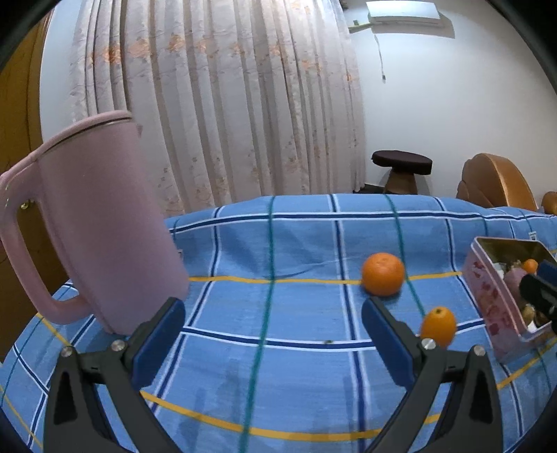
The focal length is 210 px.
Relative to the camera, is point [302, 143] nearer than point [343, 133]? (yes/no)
Yes.

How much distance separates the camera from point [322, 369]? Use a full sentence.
The distance between the lens and point [322, 369] is 13.8 centimetres.

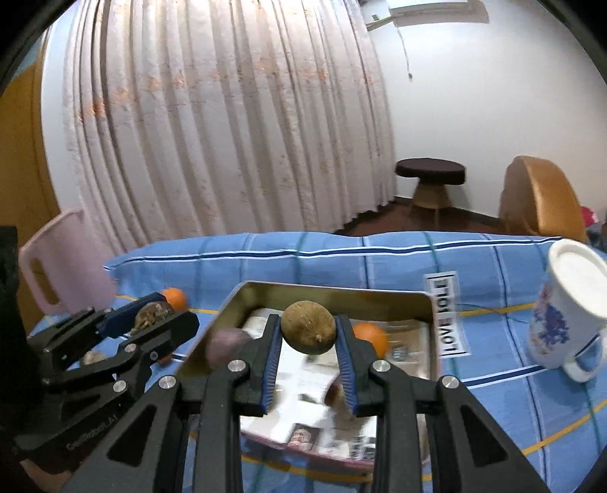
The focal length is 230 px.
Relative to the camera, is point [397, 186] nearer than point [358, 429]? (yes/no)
No.

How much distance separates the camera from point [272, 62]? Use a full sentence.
The distance between the lens and point [272, 62] is 98.0 centimetres.

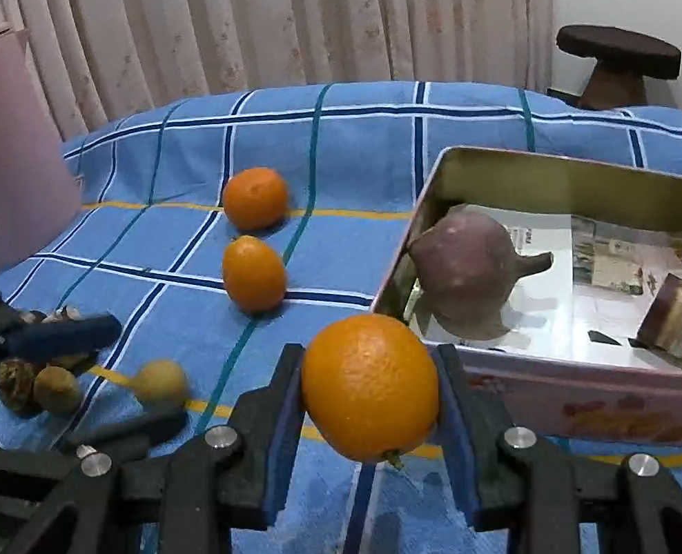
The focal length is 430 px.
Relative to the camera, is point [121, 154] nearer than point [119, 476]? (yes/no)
No.

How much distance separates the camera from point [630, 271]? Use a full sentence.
The distance between the lens and point [630, 271] is 20.1 centimetres.

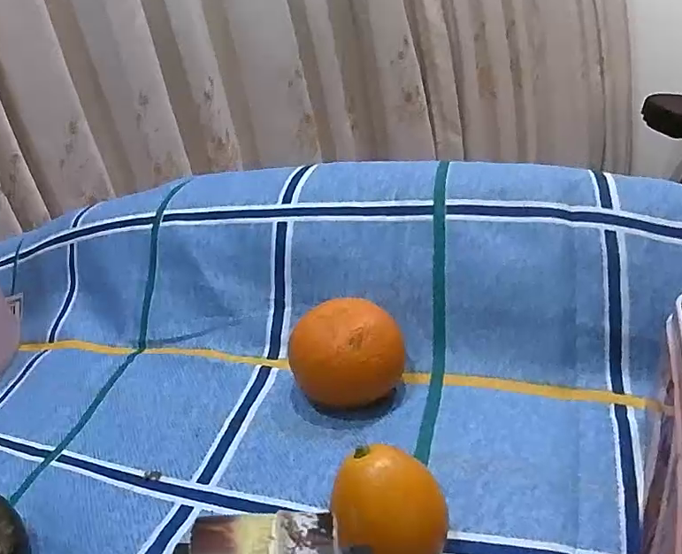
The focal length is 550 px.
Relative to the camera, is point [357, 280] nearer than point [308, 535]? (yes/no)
No.

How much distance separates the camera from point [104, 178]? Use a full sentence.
The distance between the lens and point [104, 178] is 87.2 centimetres.

